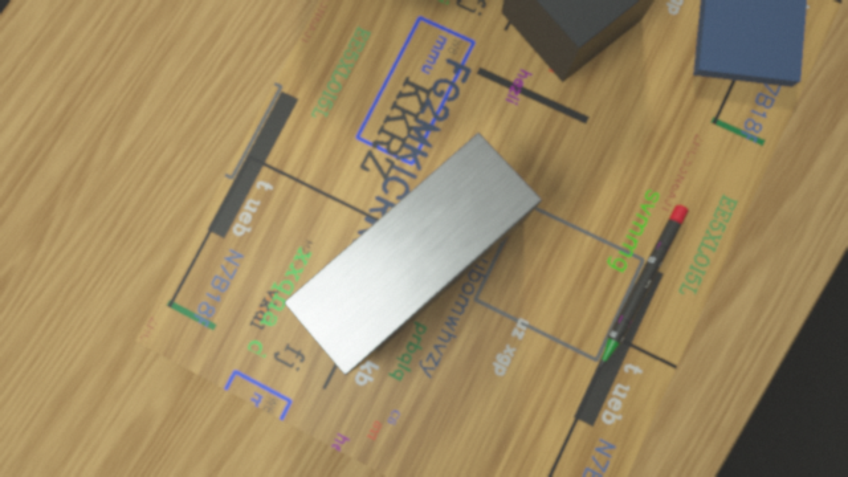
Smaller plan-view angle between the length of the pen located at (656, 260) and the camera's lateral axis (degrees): 61
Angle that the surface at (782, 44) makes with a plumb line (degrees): 90
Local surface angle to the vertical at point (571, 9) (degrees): 90
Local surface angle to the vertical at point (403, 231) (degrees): 90
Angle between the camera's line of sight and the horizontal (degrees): 83
